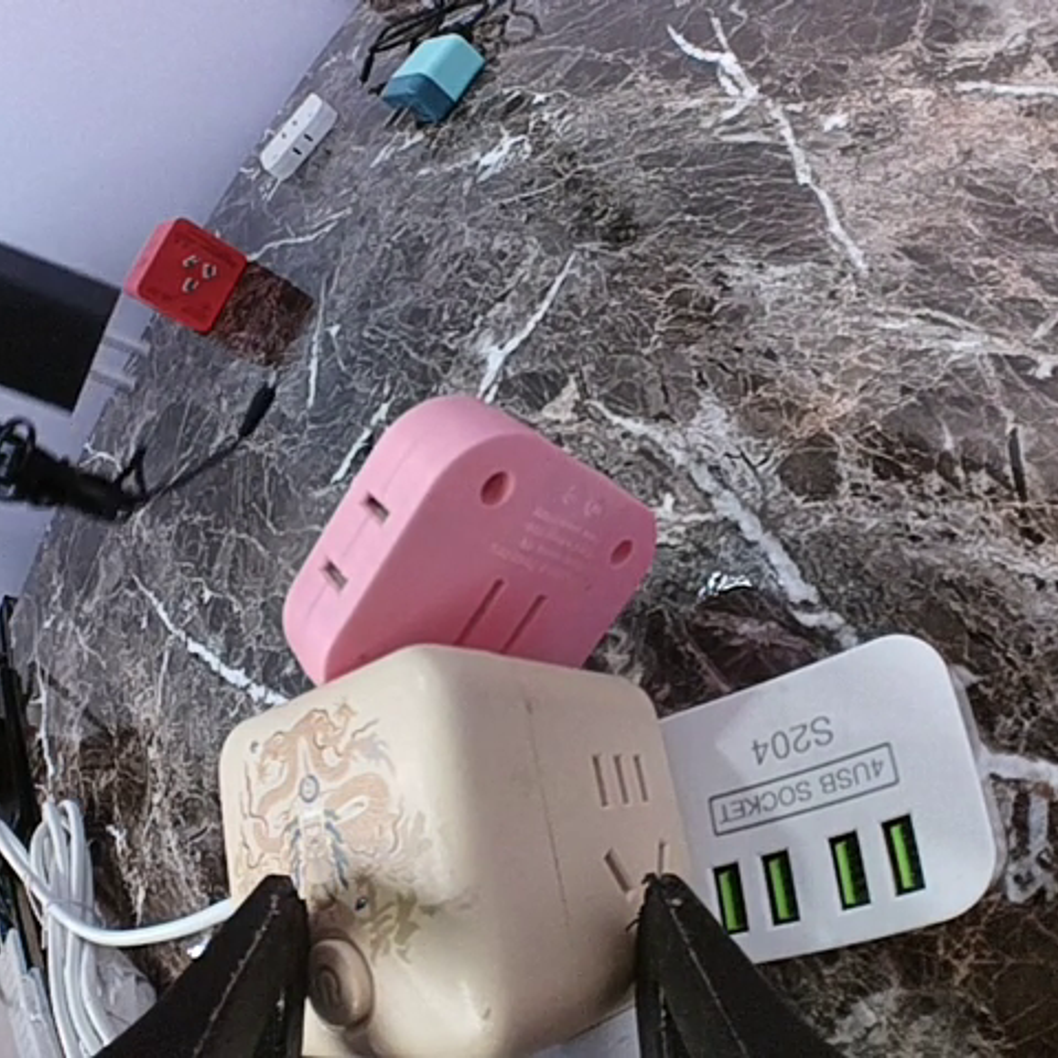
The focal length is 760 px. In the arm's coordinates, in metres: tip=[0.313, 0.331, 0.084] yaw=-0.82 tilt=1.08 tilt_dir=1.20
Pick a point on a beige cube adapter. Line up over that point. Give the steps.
Beige cube adapter: at (466, 810)
Going straight down, the gripper lands at: (476, 915)
Gap right in the picture ~ 0.009 m
Gap up in the picture ~ 0.013 m
Picture right, in the arm's axes = (cos(yaw), sin(yaw)) = (cos(-0.82), sin(-0.82)) = (0.682, -0.731)
Picture up, in the arm's axes = (-sin(yaw), cos(yaw)) = (0.731, 0.682)
Move = gap right * picture right + gap up * picture up = 0.009 * (0.682, -0.731) + 0.013 * (0.731, 0.682) = (0.016, 0.002) m
Target = tip + move = (0.313, 0.331) + (0.016, 0.002) = (0.329, 0.333) m
Distance to move = sqrt(0.016**2 + 0.002**2) = 0.016 m
Lined up before moving (within 0.02 m)? 0.016 < 0.02, so yes
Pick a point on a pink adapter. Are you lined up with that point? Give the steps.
Pink adapter: at (472, 538)
Going straight down, the gripper lands at: (476, 915)
Gap right in the picture ~ 0.000 m
Gap up in the picture ~ 0.057 m
Picture right, in the arm's axes = (cos(yaw), sin(yaw)) = (cos(-0.82), sin(-0.82)) = (0.682, -0.731)
Picture up, in the arm's axes = (-sin(yaw), cos(yaw)) = (0.731, 0.682)
Move = gap right * picture right + gap up * picture up = 0.000 * (0.682, -0.731) + 0.057 * (0.731, 0.682) = (0.042, 0.039) m
Target = tip + move = (0.313, 0.331) + (0.042, 0.039) = (0.355, 0.370) m
Distance to move = sqrt(0.042**2 + 0.039**2) = 0.057 m
Lined up (within 0.02 m)? 0.057 >= 0.02, so no
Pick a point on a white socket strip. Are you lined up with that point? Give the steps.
White socket strip: at (838, 810)
Going straight down, the gripper lands at: (476, 915)
Gap right in the picture ~ 0.039 m
Gap up in the picture ~ 0.013 m
Picture right, in the arm's axes = (cos(yaw), sin(yaw)) = (cos(-0.82), sin(-0.82)) = (0.682, -0.731)
Picture up, in the arm's axes = (-sin(yaw), cos(yaw)) = (0.731, 0.682)
Move = gap right * picture right + gap up * picture up = 0.039 * (0.682, -0.731) + 0.013 * (0.731, 0.682) = (0.036, -0.020) m
Target = tip + move = (0.313, 0.331) + (0.036, -0.020) = (0.349, 0.311) m
Distance to move = sqrt(0.036**2 + (-0.020)**2) = 0.041 m
Lined up (within 0.02 m)? 0.041 >= 0.02, so no
